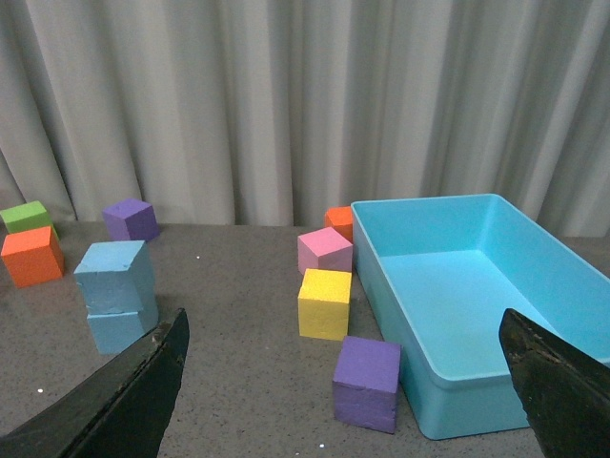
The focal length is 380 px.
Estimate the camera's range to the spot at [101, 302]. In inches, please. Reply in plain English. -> Relative to the camera, the spot at [101, 302] sits at a depth of 16.4 in.
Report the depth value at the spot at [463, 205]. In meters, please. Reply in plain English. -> The spot at [463, 205] appears at a camera distance of 0.599 m.
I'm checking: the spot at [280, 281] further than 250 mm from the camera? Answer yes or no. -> yes
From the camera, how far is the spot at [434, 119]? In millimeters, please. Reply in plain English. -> The distance from the camera to the spot at [434, 119] is 610 mm.
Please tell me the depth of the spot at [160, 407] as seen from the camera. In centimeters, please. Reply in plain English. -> The range from the camera to the spot at [160, 407] is 8.4 cm.
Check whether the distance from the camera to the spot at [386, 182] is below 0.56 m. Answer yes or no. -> no
